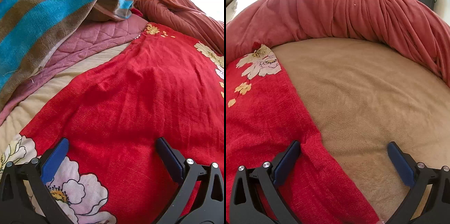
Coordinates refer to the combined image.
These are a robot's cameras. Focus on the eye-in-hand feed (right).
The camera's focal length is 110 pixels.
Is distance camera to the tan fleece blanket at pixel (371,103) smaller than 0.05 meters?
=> No.
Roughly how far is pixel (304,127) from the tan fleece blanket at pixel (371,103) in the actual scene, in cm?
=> 7.5 centimeters.
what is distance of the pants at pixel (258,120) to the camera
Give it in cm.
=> 8.1 centimeters.
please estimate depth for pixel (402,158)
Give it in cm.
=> 6.4 centimeters.
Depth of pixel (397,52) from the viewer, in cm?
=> 25.5 centimeters.
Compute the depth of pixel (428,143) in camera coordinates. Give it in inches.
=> 3.2 inches.
